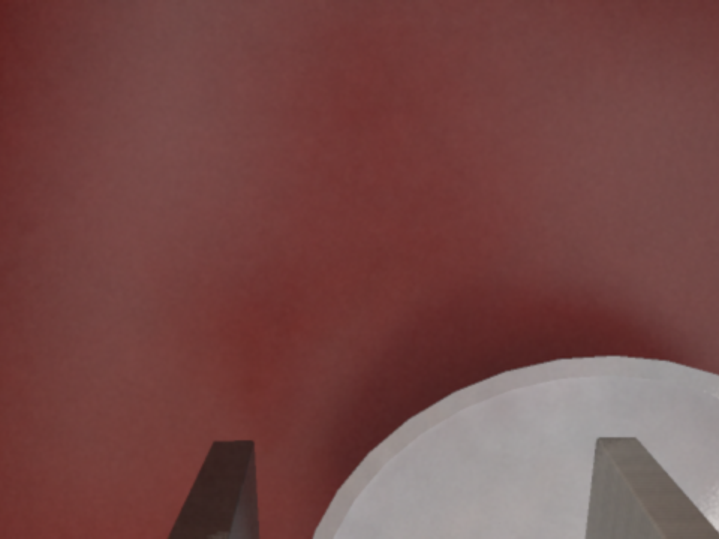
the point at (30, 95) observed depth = 10 cm
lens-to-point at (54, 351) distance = 11 cm
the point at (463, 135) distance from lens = 10 cm
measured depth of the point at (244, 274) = 11 cm
